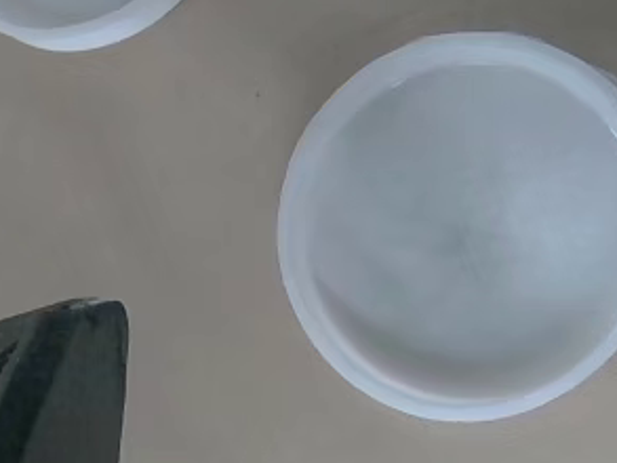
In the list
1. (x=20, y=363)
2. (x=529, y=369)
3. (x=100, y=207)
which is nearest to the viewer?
(x=20, y=363)

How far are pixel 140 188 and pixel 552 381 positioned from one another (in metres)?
0.087

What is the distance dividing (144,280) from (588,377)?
0.083 m

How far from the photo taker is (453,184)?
14.1cm

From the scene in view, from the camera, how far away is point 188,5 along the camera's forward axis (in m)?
0.170

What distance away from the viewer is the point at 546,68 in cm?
13.4

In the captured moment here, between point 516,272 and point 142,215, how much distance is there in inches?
2.87

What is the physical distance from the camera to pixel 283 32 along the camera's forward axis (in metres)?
0.162

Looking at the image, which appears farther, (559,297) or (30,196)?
(30,196)

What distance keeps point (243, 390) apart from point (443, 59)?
0.222 feet

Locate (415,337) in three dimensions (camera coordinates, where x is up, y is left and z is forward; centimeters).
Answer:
(-1.8, -1.8, 13.8)

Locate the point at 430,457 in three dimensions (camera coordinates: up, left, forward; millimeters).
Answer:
(-37, -20, 136)

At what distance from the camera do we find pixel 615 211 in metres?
0.127

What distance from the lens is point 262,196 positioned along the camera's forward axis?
0.155 meters

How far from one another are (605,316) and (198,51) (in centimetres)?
9.3

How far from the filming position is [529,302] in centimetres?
13.2

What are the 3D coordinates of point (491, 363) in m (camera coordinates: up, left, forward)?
(-0.021, -0.029, 0.132)

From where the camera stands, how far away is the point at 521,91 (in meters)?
0.137

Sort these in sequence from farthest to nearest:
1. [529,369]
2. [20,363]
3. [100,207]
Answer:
1. [100,207]
2. [529,369]
3. [20,363]

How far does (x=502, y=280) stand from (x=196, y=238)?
58 millimetres

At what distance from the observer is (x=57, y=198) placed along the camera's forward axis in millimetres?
169

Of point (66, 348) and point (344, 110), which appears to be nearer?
point (66, 348)

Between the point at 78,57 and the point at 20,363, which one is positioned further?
the point at 78,57
